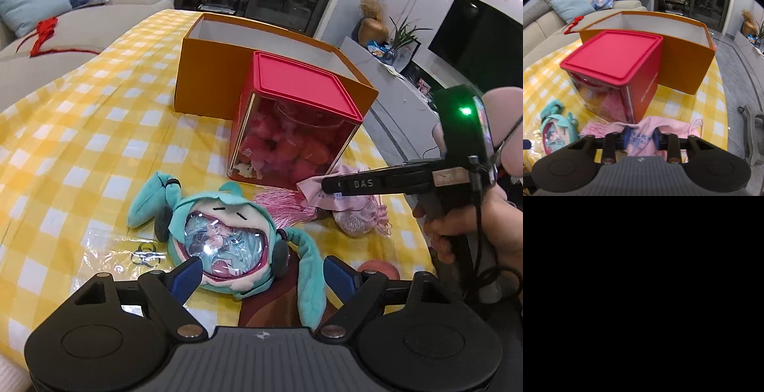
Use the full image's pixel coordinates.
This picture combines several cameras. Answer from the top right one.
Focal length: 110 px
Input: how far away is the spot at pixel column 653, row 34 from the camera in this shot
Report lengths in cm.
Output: Depth: 15.3 cm.
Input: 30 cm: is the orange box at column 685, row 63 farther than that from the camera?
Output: no
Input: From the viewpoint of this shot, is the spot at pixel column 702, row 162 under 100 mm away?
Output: yes
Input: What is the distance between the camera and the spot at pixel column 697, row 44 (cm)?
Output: Somewhere near 13.9 cm.
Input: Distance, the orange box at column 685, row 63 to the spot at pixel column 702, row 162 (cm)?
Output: approx 16.2 cm
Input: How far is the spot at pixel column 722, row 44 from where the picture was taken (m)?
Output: About 1.309 m.
